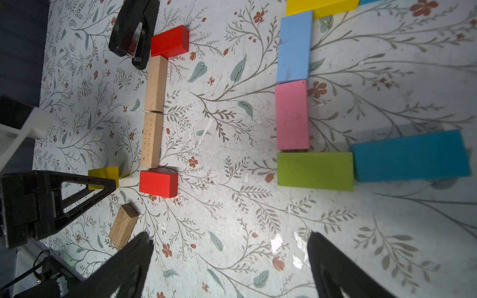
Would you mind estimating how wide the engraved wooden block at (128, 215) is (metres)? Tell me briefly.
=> Something like 0.033 m.
